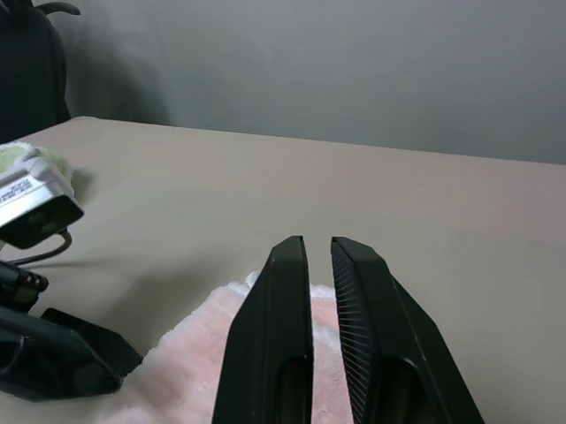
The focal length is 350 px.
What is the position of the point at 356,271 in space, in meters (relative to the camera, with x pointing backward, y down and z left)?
(-0.075, 0.013, -0.017)

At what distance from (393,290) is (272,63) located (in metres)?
0.810

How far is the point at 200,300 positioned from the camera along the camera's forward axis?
0.822 ft

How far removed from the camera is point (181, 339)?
8.08 inches

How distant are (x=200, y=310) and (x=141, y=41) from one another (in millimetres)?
853

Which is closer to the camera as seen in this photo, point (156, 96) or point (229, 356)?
point (229, 356)

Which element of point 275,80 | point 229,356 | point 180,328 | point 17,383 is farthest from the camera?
point 275,80

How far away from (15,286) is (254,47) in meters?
0.750

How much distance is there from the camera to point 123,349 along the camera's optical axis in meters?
0.209

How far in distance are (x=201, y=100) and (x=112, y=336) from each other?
766 mm

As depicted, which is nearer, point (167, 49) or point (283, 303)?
point (283, 303)

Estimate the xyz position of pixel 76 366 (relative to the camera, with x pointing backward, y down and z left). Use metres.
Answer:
(-0.161, 0.072, 0.094)

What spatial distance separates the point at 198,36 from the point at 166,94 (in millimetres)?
170

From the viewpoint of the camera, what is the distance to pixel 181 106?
2.977 feet

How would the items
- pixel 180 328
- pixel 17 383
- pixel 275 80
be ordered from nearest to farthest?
pixel 17 383 → pixel 180 328 → pixel 275 80

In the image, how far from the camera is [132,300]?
0.257m

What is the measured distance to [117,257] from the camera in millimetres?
303

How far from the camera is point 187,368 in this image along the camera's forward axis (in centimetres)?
19.3

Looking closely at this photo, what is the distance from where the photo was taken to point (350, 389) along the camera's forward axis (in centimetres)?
7.4

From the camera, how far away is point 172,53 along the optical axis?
2.800 ft

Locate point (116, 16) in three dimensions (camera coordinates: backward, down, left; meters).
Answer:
(-0.855, -0.484, 0.402)

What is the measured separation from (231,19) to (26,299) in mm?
773

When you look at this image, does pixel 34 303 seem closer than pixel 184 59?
Yes
